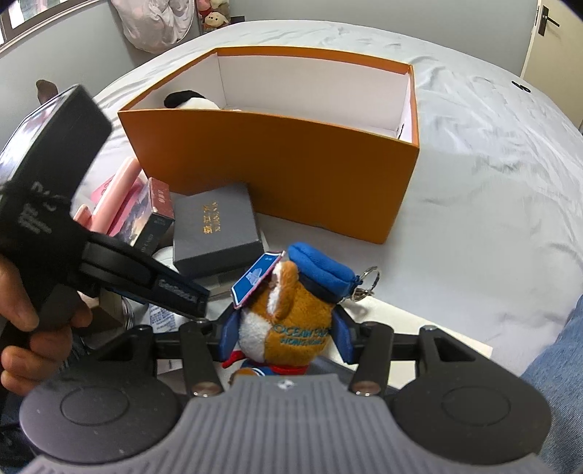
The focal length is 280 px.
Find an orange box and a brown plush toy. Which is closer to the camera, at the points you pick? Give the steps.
Orange box: pixel (320, 137), depth ≈ 18.7 cm
Brown plush toy: pixel (286, 319), depth ≈ 11.9 cm
Comparison: 11.9 < 18.7
Closer: brown plush toy
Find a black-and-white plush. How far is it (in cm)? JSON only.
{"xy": [185, 99], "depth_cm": 27.8}
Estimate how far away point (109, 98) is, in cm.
54.5
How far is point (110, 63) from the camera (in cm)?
114.4
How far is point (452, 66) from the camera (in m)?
0.62
